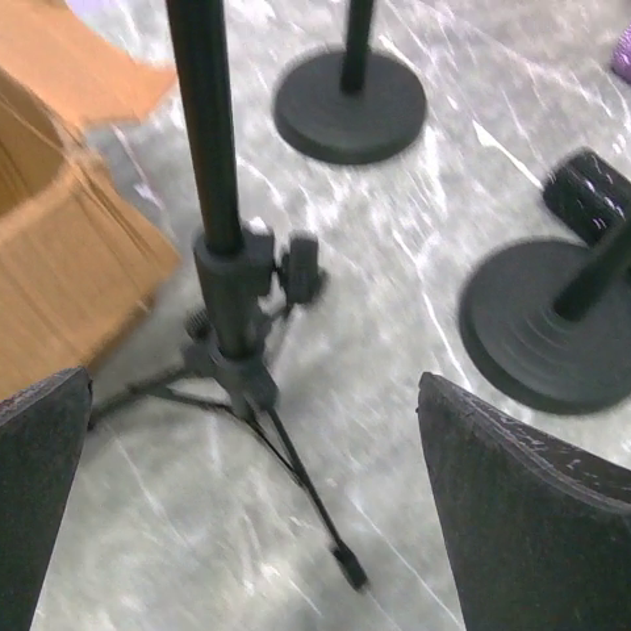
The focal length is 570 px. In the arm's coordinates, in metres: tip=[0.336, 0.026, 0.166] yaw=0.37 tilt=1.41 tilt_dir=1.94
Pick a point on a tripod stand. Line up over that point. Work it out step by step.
Tripod stand: pixel (229, 327)
Going straight down, the gripper lands at: (276, 507)
Offset right in the picture ≈ -0.012 m
Offset up in the picture ≈ 0.033 m
Picture right, in the arm's axes = (cos(yaw), sin(yaw)) = (cos(0.37), sin(0.37)) = (0.932, 0.362)
Picture up, in the arm's axes = (-sin(yaw), cos(yaw)) = (-0.362, 0.932)
Move = offset right × picture right + offset up × picture up = -0.012 × (0.932, 0.362) + 0.033 × (-0.362, 0.932) = (-0.023, 0.026) m
Goal = tip + move = (0.336, 0.026) + (-0.023, 0.026) = (0.313, 0.052) m
Length of the move = √((-0.023)² + 0.026²) = 0.035 m
Lined up before moving (within 0.02 m)? 0.035 ≥ 0.02, so no
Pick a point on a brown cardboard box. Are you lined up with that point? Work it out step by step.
Brown cardboard box: pixel (8, 255)
Going straight down, the gripper lands at: (276, 507)
Offset right in the picture ≈ -0.091 m
Offset up in the picture ≈ 0.061 m
Picture right, in the arm's axes = (cos(yaw), sin(yaw)) = (cos(0.37), sin(0.37)) = (0.932, 0.362)
Picture up, in the arm's axes = (-sin(yaw), cos(yaw)) = (-0.362, 0.932)
Move = offset right × picture right + offset up × picture up = -0.091 × (0.932, 0.362) + 0.061 × (-0.362, 0.932) = (-0.107, 0.024) m
Goal = tip + move = (0.336, 0.026) + (-0.107, 0.024) = (0.229, 0.050) m
Length of the move = √((-0.107)² + 0.024²) = 0.110 m
Lined up (within 0.02 m)? 0.110 ≥ 0.02, so no
